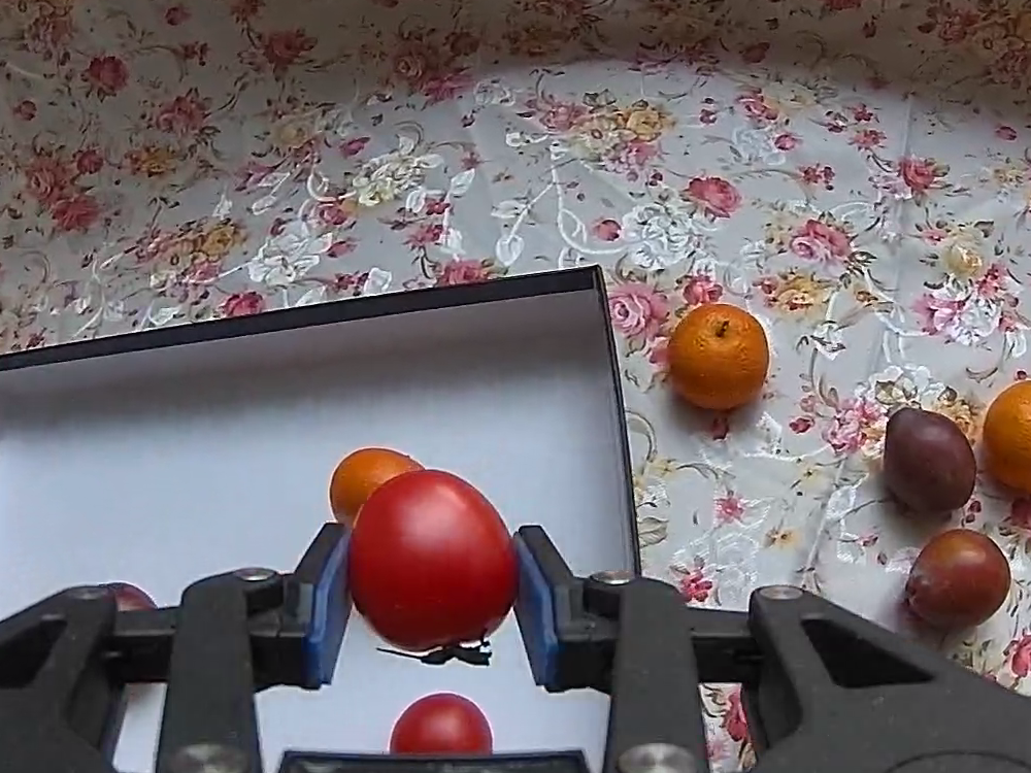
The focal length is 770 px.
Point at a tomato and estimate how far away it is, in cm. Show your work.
Location: (430, 551)
Edge pixels: (409, 471), (448, 643)
Size in pixels = √((448 − 409)² + (643 − 471)²) = 176 px
Physical size ≈ 2.9 cm
Depth = focal length × physical size / size in pixels = 770 × 2.9 / 176 = 12.7 cm
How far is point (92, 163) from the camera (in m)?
0.436
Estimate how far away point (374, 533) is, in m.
0.120
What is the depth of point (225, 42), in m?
0.430
